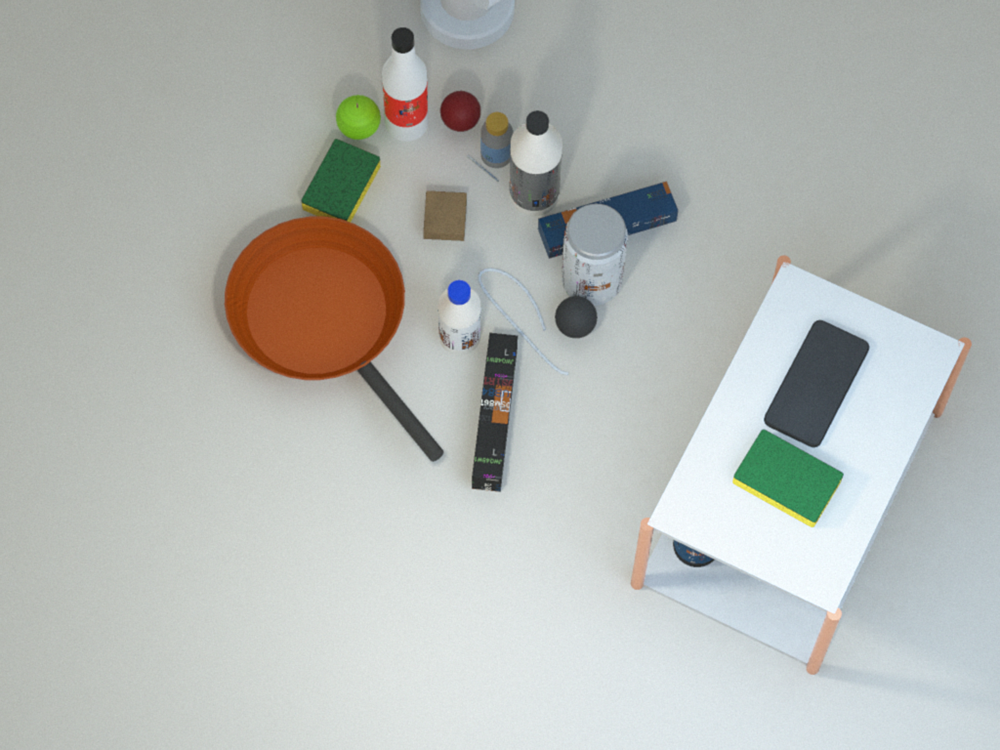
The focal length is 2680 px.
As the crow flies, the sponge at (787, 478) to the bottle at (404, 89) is 77 cm.
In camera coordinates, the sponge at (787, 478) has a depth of 325 cm.
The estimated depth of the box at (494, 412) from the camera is 350 cm.
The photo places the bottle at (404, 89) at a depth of 357 cm.
